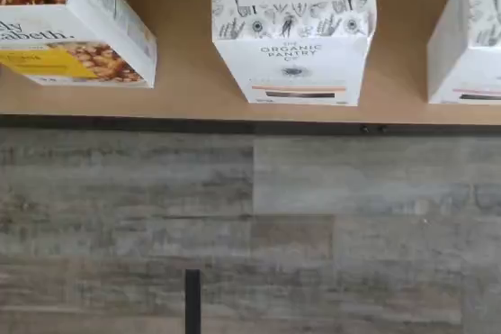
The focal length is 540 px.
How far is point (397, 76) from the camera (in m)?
0.585
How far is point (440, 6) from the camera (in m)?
0.588
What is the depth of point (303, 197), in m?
0.654
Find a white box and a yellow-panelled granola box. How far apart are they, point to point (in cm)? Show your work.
White box: at (292, 40), depth: about 41.6 cm
Yellow-panelled granola box: at (67, 32), depth: about 45.2 cm
Difference across the image: about 18.8 cm
Depth difference = 45.2 - 41.6 = 3.6 cm
Distance = sqrt(difference across the image^2 + depth difference^2) = sqrt(18.8^2 + 3.6^2) = 19.1 cm
